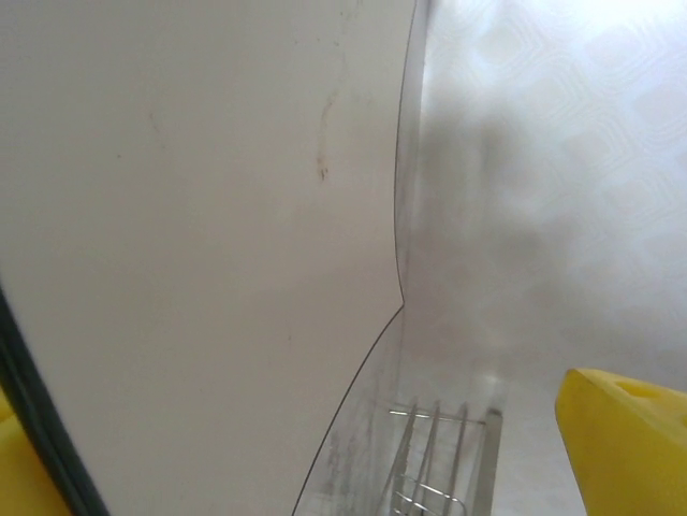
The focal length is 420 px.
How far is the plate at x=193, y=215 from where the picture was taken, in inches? 4.7 inches
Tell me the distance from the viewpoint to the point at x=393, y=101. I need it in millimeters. 266 millimeters
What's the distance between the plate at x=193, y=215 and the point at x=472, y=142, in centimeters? 26.5 centimeters
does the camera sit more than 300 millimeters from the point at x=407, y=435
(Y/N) Y
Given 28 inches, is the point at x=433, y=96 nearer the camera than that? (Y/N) Y
